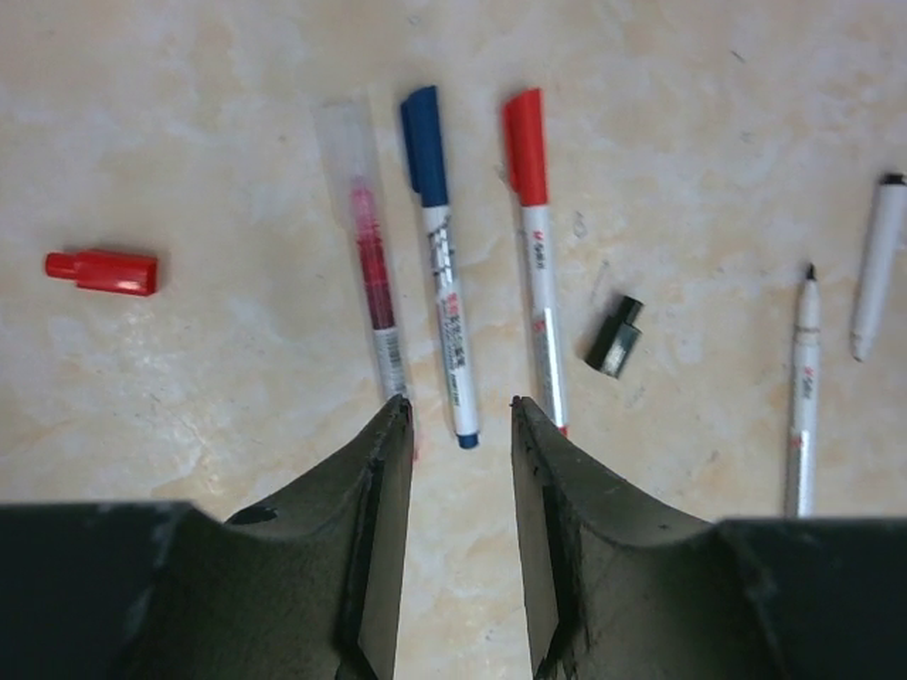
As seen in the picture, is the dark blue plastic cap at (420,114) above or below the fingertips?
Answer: Above
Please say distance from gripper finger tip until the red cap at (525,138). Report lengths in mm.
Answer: 111
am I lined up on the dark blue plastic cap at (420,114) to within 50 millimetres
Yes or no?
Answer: Yes
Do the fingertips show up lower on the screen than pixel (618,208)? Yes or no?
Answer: Yes
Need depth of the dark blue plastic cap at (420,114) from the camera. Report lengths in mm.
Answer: 195
